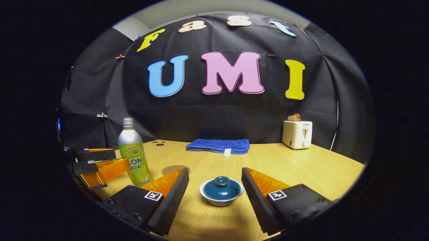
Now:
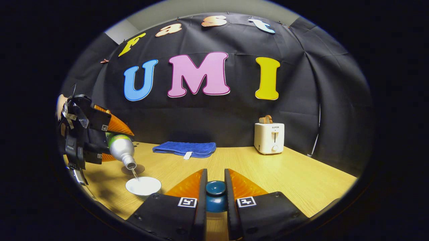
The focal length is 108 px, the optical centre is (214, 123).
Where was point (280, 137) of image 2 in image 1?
[309, 133]
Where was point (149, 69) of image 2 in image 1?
[179, 65]
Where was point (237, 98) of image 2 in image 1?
[270, 97]
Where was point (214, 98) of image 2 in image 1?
[247, 97]
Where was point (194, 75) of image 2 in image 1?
[230, 73]
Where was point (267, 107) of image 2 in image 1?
[294, 106]
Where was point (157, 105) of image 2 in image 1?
[188, 102]
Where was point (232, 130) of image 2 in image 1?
[264, 127]
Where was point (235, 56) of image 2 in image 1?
[266, 57]
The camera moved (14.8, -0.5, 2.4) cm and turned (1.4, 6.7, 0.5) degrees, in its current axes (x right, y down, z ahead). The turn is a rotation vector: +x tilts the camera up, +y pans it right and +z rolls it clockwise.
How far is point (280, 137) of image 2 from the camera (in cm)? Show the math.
Same point in image 1: (309, 133)
Lens distortion: too large to triangulate
Depth ≈ 44.8 cm
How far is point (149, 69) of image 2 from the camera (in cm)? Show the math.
Same point in image 1: (179, 65)
Lens distortion: too large to triangulate
Depth ≈ 59.4 cm
